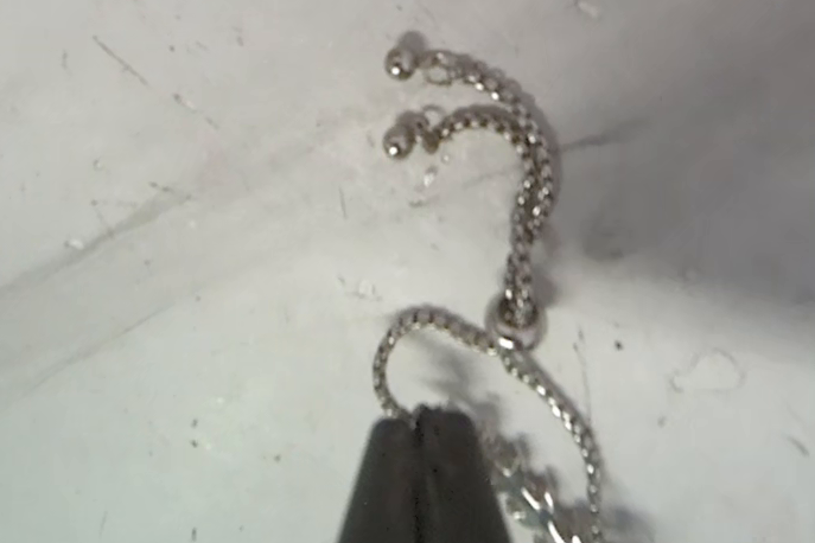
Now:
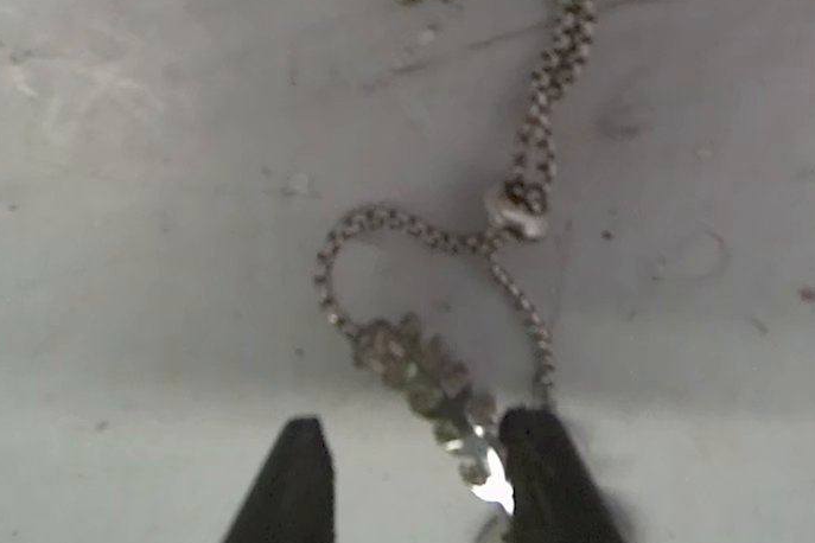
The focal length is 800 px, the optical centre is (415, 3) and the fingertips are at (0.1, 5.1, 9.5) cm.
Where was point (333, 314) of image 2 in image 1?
[383, 395]
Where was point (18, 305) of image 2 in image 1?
[213, 365]
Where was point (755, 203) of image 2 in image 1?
[757, 323]
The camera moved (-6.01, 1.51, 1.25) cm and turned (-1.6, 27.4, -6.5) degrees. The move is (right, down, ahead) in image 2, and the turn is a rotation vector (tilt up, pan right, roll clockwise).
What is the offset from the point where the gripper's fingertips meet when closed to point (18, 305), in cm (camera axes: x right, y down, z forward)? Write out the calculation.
In image 1: (213, 365)
Lens distortion: small
Corrected for the turn = (213, 365) rotated by (1.6, -27.4, 6.5) degrees = (-345, 387)
Shift in x = -345 - 18 = -363 px
Pixels from centre = -345 - 415 = -760 px
Depth = (focal length * move right - pixels from centre * move ahead) / shift = (800 * (-6.01) - (-760) * 1.25) / (-363) = (-4808 - (-950)) / (-363) = -3858 / (-363) = 10.6 cm
Right of the camera ~ -5.3 cm
Down from the camera ~ 3.7 cm
From the fingertips = (right, down, depth) - fingertips = (-5.3, 3.7, 10.6) - (0.1, 5.1, 9.5) = (-5.4, -1.4, 1.1) cm
Would closing now pinch that exact spot? no
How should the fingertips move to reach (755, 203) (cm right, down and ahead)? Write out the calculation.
In image 1: (757, 323)
Lens distortion: small
Corrected for the turn = (757, 323) rotated by (1.6, -27.4, 6.5) degrees = (321, 289)
Shift in x = 321 - 755 = -434 px
Pixels from centre = 321 - 415 = -94 px
Depth = (focal length * move right - pixels from centre * move ahead) / shift = (800 * (-6.01) - (-94) * 1.25) / (-434) = (-4808 - (-117.5)) / (-434) = -4690.5 / (-434) = 10.8 cm
Right of the camera ~ 4.6 cm
Down from the camera ~ 2.5 cm
From the fingertips = (right, down, depth) - fingertips = (4.6, 2.5, 10.8) - (0.1, 5.1, 9.5) = (4.5, -2.6, 1.3) cm
Would closing now pinch that exact spot? no
